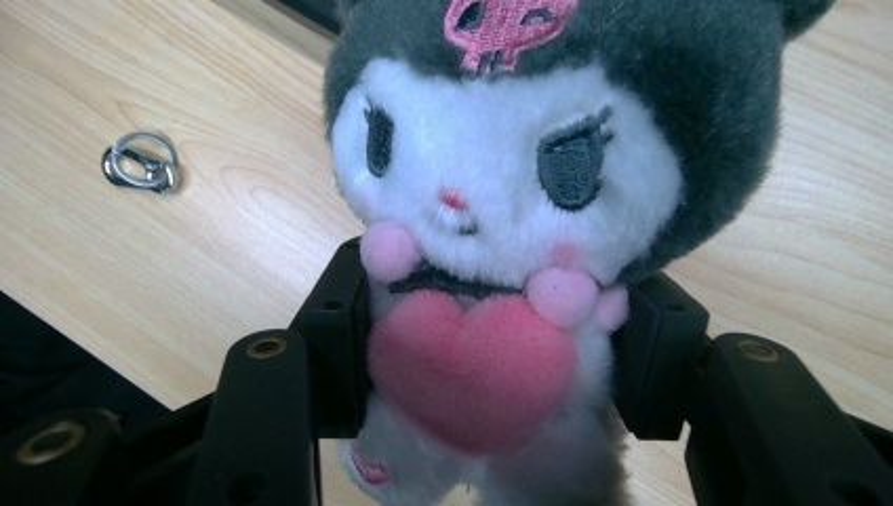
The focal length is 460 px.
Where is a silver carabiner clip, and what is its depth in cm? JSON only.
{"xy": [159, 180], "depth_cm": 25.5}
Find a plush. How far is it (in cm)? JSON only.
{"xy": [552, 127], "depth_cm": 6.5}
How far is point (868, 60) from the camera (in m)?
0.21
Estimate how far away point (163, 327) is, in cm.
26.7
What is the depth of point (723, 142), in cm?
6.1
